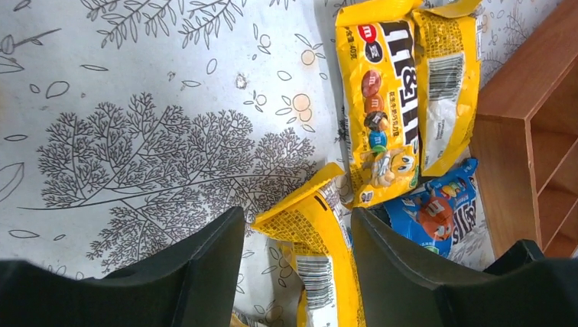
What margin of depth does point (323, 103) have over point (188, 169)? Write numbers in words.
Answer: Three centimetres
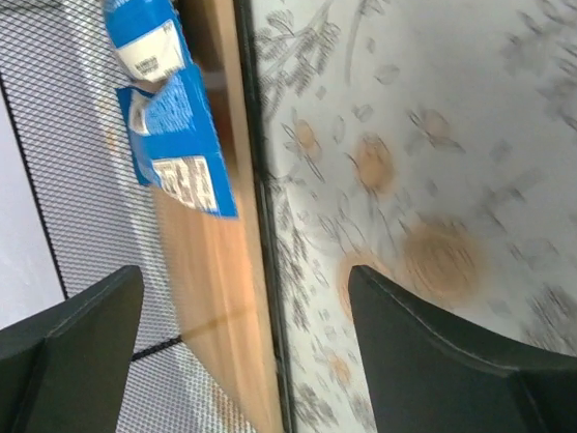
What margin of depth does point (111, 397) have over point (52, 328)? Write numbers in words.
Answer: Three centimetres
